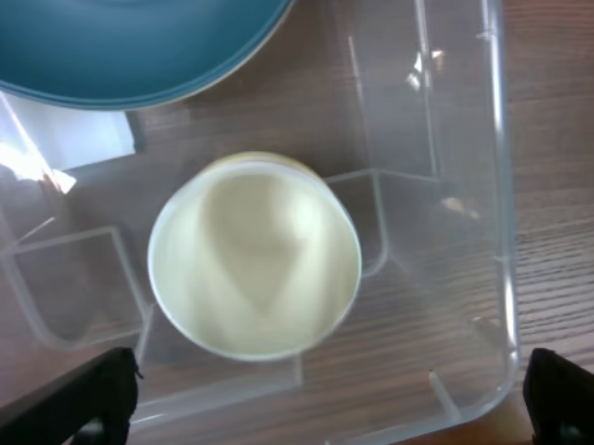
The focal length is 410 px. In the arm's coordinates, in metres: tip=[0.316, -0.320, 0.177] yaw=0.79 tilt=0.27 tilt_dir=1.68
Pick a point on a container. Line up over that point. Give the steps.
Container: pixel (365, 96)
Spot straight below the gripper: (304, 273)
Offset right in the image ≈ 0.052 m
Offset up in the image ≈ 0.071 m
Image right, in the arm's axes = (cos(yaw), sin(yaw)) = (cos(0.79), sin(0.79)) = (0.704, 0.710)
Image up, in the arm's axes = (-sin(yaw), cos(yaw)) = (-0.710, 0.704)
Move = offset right * image right + offset up * image up = 0.052 * (0.704, 0.710) + 0.071 * (-0.710, 0.704) = (-0.014, 0.087) m
Goal = tip + move = (0.316, -0.320) + (-0.014, 0.087) = (0.302, -0.233) m
Length of the move = sqrt((-0.014)^2 + 0.087^2) = 0.088 m
Lined up to begin with (within 0.02 m)? 0.088 >= 0.02, so no
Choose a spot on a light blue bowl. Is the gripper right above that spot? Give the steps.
Light blue bowl: pixel (82, 52)
Spot straight below the gripper: (304, 273)
Offset right in the image ≈ -0.100 m
Offset up in the image ≈ 0.088 m
Image right, in the arm's axes = (cos(yaw), sin(yaw)) = (cos(0.79), sin(0.79)) = (0.704, 0.710)
Image up, in the arm's axes = (-sin(yaw), cos(yaw)) = (-0.710, 0.704)
Move = offset right * image right + offset up * image up = -0.100 * (0.704, 0.710) + 0.088 * (-0.710, 0.704) = (-0.133, -0.009) m
Goal = tip + move = (0.316, -0.320) + (-0.133, -0.009) = (0.183, -0.329) m
Length of the move = sqrt((-0.133)^2 + (-0.009)^2) = 0.133 m
Lined up (within 0.02 m)? 0.133 >= 0.02, so no
